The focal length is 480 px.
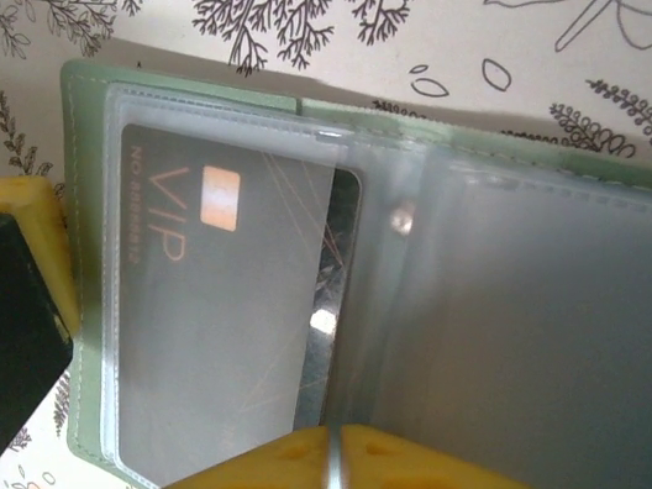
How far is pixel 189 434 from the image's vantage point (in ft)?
0.383

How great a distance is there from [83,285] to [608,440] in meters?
0.120

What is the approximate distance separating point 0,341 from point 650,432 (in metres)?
0.117

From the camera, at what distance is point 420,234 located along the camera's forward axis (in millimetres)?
82

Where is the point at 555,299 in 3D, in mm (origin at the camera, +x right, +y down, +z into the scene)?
(35, 8, 73)

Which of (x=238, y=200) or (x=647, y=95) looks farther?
(x=238, y=200)

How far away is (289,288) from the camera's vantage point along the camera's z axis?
0.315 ft

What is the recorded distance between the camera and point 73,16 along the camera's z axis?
0.113 metres

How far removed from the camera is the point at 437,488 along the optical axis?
6.9cm

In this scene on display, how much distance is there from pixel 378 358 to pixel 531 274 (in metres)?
0.033

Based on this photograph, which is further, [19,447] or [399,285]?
[19,447]

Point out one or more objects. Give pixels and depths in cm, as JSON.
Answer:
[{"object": "dark card", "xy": [227, 326], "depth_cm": 10.5}, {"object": "card holder", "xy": [85, 253], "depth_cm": 12.2}]

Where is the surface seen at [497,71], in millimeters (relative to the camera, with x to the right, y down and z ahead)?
(26, -26, 73)

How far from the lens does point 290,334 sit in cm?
9.8

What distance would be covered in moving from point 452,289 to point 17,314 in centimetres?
8.6

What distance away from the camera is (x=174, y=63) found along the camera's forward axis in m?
0.102

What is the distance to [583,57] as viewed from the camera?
0.068 meters

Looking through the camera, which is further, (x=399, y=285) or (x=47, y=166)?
(x=47, y=166)
